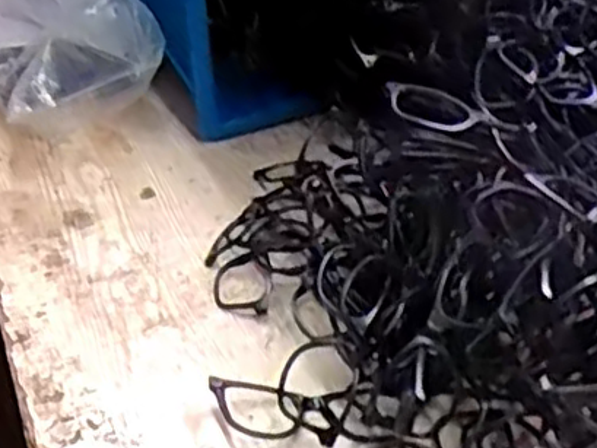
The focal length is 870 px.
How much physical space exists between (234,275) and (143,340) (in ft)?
0.382

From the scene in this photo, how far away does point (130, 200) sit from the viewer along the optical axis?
0.935m

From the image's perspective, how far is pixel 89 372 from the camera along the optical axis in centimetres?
67.8

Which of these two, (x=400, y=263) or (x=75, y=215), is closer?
(x=400, y=263)

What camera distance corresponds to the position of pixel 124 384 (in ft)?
2.195

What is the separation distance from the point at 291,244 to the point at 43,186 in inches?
11.88

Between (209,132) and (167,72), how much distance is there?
91 millimetres

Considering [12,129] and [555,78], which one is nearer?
[555,78]

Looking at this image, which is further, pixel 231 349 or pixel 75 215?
pixel 75 215

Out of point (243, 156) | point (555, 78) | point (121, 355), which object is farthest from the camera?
point (243, 156)

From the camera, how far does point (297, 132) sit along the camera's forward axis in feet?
3.406

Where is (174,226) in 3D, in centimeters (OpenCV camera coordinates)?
(-12.5, 0.3, 87.1)

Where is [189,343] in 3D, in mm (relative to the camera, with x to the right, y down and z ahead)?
(-92, 100, 721)

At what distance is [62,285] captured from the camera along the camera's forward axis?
0.776 meters

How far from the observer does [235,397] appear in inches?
25.98

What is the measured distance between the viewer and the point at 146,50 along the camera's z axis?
98.7cm

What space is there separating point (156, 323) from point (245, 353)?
0.289 ft

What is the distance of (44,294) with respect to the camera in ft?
2.494

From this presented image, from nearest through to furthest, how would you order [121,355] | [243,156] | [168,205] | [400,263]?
[400,263]
[121,355]
[168,205]
[243,156]

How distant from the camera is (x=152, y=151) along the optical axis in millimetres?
1020

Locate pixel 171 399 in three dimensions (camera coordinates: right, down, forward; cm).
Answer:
(-9.7, 13.3, 65.3)

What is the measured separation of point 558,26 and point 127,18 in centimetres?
48.3

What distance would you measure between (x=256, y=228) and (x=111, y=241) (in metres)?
0.146
